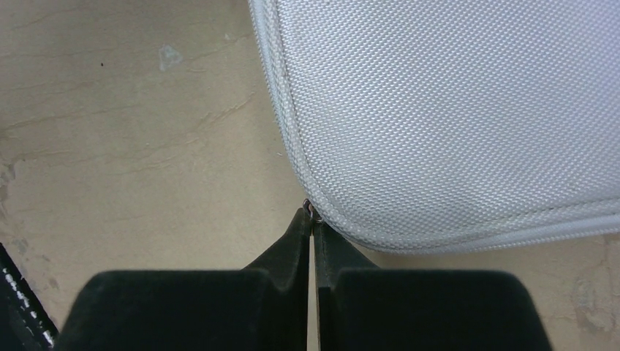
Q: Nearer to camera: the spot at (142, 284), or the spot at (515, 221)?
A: The spot at (142, 284)
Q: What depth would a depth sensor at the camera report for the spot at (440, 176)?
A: 0.110 m
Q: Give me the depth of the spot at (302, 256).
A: 0.091 m
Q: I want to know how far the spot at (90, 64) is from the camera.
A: 0.214 m
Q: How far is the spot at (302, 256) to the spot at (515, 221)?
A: 0.076 m
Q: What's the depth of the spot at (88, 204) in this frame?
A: 0.227 m
